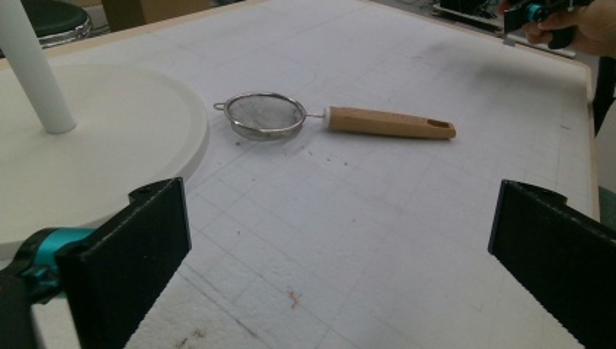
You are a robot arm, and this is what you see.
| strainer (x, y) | (x=265, y=115) |
